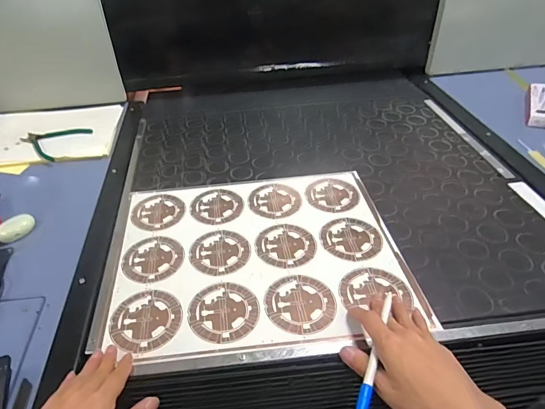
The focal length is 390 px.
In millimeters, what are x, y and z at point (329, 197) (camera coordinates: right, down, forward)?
(96, -13, 672)

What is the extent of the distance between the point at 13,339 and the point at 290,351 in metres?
0.342

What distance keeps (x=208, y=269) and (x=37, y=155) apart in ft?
1.614

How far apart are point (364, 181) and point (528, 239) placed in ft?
0.826

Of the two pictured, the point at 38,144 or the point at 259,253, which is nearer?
the point at 259,253

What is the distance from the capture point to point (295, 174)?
2.410ft

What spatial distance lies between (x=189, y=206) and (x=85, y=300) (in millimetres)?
224

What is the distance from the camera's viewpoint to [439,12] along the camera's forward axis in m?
0.981

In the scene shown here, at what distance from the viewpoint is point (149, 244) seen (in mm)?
585

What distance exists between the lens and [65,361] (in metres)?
0.439

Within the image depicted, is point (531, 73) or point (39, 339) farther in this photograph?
point (531, 73)

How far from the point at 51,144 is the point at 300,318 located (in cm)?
64.8

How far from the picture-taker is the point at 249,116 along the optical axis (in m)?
0.895

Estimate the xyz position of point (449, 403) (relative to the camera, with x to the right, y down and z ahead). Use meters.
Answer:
(0.155, 0.175, 0.355)

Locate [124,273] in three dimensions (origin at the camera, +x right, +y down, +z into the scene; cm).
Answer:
(-21.4, 10.0, 54.2)

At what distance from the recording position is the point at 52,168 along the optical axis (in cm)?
73.5

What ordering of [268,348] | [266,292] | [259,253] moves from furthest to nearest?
[259,253]
[266,292]
[268,348]

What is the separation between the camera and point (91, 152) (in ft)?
2.538

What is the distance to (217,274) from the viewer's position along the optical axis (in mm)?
542

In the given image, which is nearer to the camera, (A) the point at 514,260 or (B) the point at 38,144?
(A) the point at 514,260

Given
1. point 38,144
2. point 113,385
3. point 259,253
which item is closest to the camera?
point 113,385

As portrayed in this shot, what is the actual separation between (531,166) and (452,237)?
0.268 m

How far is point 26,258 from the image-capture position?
0.559 m
